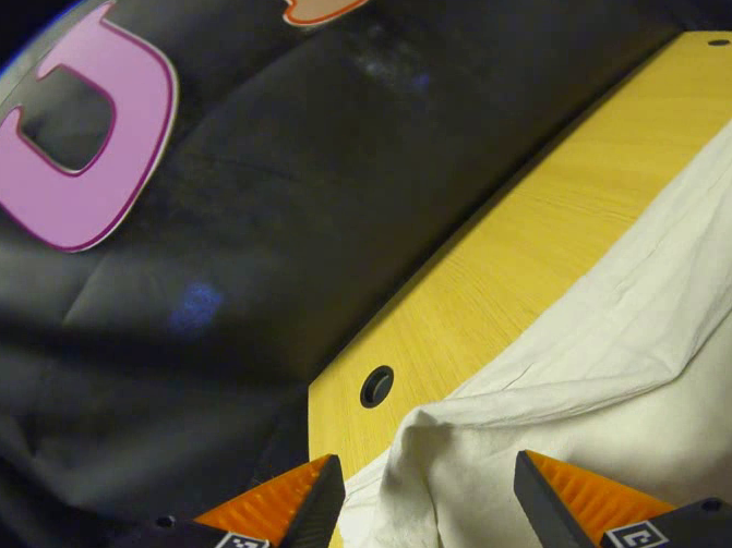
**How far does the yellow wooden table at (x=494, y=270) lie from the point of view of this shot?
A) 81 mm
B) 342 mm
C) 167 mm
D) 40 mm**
B) 342 mm

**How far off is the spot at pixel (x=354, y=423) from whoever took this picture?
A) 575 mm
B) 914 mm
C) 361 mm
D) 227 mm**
C) 361 mm

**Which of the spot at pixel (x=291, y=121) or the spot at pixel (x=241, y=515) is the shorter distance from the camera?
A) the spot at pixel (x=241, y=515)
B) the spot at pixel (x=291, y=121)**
A) the spot at pixel (x=241, y=515)

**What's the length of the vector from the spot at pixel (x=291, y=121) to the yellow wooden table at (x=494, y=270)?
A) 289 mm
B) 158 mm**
A) 289 mm

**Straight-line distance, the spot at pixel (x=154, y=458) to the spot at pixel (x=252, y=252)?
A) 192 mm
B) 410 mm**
B) 410 mm

